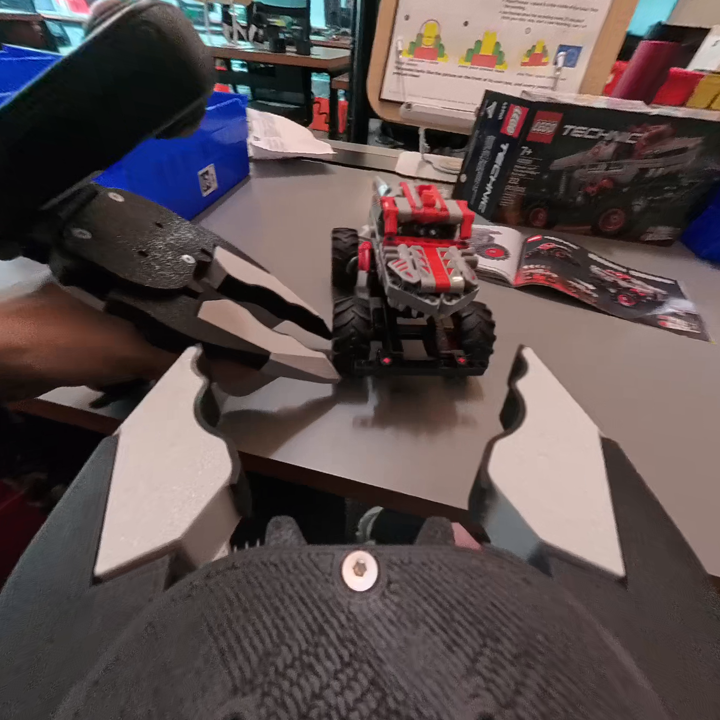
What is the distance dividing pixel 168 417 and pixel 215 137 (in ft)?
1.52

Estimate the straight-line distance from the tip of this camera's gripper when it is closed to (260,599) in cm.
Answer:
11.9

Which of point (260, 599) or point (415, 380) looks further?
point (415, 380)

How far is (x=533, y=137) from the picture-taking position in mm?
378

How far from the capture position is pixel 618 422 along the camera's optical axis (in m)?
0.23

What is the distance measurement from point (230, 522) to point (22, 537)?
0.88 meters

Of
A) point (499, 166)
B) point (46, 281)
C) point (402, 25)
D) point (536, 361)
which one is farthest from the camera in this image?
point (402, 25)

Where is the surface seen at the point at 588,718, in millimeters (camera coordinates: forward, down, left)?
(37, 44, -28)

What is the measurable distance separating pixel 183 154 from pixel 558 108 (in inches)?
17.33

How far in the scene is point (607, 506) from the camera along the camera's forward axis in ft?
0.21

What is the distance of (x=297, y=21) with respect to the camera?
191.0cm

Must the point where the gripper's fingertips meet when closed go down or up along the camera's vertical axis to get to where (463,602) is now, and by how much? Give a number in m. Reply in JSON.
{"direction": "down", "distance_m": 0.051}

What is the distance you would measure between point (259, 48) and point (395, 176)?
1.65 metres

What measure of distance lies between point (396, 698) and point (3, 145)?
17.5 centimetres

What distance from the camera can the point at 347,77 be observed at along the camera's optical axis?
1.53 m

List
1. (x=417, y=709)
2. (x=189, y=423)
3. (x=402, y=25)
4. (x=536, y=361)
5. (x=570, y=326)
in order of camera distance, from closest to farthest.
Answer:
1. (x=417, y=709)
2. (x=189, y=423)
3. (x=536, y=361)
4. (x=570, y=326)
5. (x=402, y=25)

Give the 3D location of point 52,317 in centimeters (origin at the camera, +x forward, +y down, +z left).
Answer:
(14.5, -2.0, 14.7)

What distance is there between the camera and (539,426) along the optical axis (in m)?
0.08

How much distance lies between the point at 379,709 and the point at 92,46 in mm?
164

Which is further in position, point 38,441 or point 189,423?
point 38,441

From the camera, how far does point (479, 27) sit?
43.4 cm

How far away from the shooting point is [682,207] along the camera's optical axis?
40.2 centimetres

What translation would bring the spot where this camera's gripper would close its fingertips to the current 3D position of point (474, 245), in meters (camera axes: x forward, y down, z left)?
(0.229, -0.131, -0.145)

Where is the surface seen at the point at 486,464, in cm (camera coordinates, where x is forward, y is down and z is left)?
(7.2, 2.5, -3.0)

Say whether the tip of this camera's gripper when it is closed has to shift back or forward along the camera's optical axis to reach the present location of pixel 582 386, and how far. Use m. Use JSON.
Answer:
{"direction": "forward", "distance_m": 0.095}

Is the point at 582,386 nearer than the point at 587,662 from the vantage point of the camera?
No

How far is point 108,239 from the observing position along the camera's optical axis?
5.20 inches
